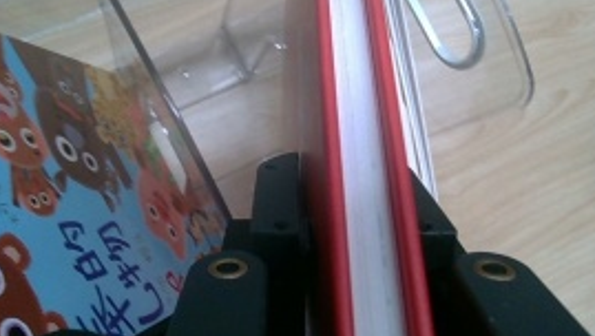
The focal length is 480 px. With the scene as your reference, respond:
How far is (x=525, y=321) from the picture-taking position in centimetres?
6.4

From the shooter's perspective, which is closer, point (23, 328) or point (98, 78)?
point (23, 328)

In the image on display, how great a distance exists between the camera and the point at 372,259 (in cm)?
7.1

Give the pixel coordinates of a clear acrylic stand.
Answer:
(465, 45)

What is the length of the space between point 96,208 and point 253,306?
5.91 inches

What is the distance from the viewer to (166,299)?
216 mm

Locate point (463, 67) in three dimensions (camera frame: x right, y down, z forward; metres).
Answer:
(0.091, -0.055, 0.270)

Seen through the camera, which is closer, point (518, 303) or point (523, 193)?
point (518, 303)

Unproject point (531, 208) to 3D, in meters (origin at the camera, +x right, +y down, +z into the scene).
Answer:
(0.192, 0.034, 0.398)

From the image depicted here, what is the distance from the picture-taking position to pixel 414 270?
0.070 metres

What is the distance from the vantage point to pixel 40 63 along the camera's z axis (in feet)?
0.696

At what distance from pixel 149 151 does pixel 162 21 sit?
0.107m

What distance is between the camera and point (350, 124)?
8.2cm

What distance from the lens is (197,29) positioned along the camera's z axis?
1.140ft

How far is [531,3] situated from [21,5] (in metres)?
0.404

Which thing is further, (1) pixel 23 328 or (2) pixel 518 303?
(1) pixel 23 328

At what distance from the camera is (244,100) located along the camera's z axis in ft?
1.139

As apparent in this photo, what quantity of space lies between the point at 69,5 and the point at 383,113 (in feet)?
0.662
